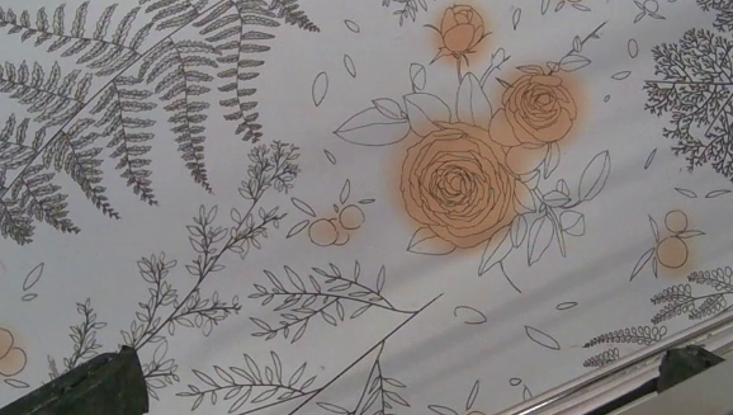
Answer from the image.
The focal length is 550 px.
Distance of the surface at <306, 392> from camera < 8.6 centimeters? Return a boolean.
false
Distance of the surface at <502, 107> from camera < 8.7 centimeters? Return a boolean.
false
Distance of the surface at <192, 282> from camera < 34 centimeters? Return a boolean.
true
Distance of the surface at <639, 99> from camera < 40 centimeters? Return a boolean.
true
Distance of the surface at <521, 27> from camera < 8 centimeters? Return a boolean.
false
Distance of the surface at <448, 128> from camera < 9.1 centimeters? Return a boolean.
false
